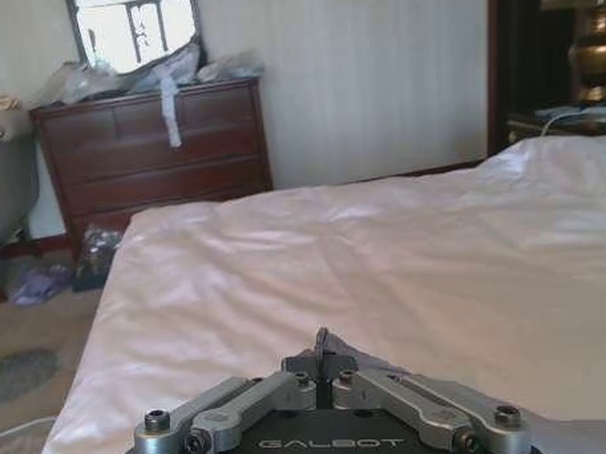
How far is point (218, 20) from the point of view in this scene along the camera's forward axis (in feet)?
10.275

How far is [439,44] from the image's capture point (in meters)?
3.451

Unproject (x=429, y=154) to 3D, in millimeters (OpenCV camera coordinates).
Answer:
(873, -498, 3661)

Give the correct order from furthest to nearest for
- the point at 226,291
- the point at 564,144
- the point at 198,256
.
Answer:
the point at 564,144, the point at 198,256, the point at 226,291

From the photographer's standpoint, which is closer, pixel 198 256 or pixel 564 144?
pixel 198 256

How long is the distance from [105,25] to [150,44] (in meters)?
0.263

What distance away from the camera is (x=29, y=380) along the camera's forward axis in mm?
1877

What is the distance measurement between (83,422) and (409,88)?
3.254 metres

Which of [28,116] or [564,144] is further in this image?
[28,116]

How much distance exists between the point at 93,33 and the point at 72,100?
1.737 feet

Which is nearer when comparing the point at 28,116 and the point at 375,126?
the point at 28,116

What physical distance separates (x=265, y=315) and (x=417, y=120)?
2.996 m

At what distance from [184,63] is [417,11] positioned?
5.118 ft

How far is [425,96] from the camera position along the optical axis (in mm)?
3536

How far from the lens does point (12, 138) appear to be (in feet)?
7.998

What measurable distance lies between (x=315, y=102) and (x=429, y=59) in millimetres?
804

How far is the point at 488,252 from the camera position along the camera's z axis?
0.966 meters

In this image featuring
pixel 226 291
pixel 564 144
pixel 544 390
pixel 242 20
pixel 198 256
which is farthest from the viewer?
pixel 242 20

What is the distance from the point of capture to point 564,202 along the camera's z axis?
117.3cm

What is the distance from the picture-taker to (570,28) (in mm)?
3263

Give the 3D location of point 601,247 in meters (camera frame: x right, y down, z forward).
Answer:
(0.520, 0.036, 0.924)

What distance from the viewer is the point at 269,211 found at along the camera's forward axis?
1.351m

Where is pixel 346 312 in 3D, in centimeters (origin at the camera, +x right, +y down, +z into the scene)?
(6.5, 13.0, 79.4)
